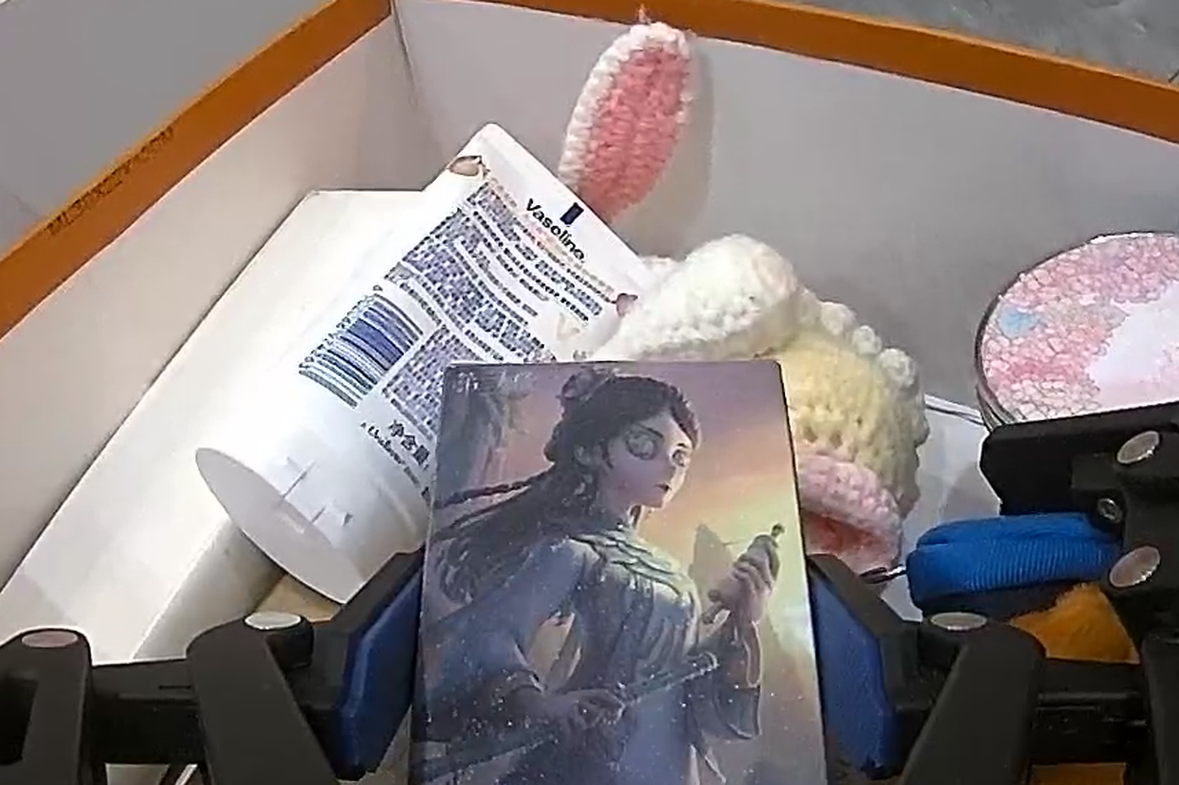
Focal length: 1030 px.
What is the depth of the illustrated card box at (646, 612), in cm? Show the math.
Physical size ≈ 4.6 cm
Edges: (422, 612), (809, 612)
Size in the image = 809 - 422 = 387 px
Distance from the camera = focal length * physical size / size in the image = 1030 * 4.6 / 387 = 12.2 cm
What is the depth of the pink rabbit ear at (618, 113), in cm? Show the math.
Physical size ≈ 2.4 cm
Edges: (580, 94), (676, 142)
Size in the image = sqrt((676 - 580)^2 + (142 - 94)^2) = 107 px
Distance from the camera = focal length * physical size / size in the image = 1030 * 2.4 / 107 = 23.1 cm
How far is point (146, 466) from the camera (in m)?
0.176
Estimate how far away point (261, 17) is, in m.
1.123
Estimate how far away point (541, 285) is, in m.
0.188
